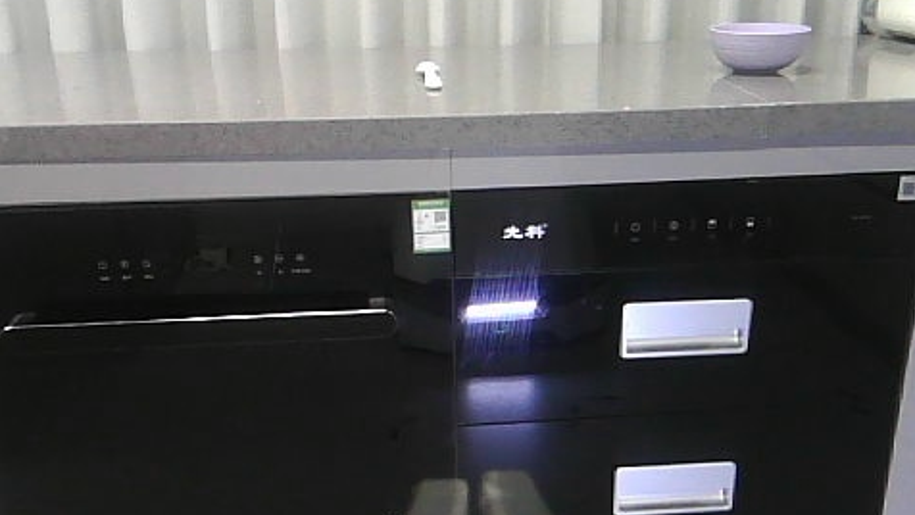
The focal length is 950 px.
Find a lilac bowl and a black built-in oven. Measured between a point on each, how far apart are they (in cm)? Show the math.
Lilac bowl: pixel (760, 45), depth ≈ 125.3 cm
Black built-in oven: pixel (200, 398), depth ≈ 116.2 cm
Gap across the image ≈ 84.3 cm
Depth gap = 125.3 − 116.2 = 9.1 cm
Distance = √(gap across the image² + depth gap²) = √(84.3² + 9.1²) = 84.8 cm
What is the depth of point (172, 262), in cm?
107.2
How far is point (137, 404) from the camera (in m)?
1.13
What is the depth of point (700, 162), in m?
1.12
